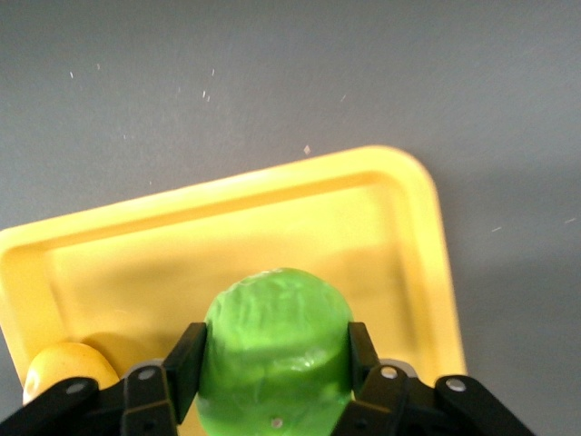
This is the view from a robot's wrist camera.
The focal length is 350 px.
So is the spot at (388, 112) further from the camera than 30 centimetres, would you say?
nope
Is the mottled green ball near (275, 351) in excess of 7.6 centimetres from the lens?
yep
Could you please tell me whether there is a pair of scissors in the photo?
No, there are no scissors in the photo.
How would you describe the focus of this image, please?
Slightly soft
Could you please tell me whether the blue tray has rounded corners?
The tray is actually yellow rather than blue, and its visible top right corner is rounded.
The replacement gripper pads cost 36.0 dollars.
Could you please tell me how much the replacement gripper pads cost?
The replacement gripper pads cost 36.0 dollars.
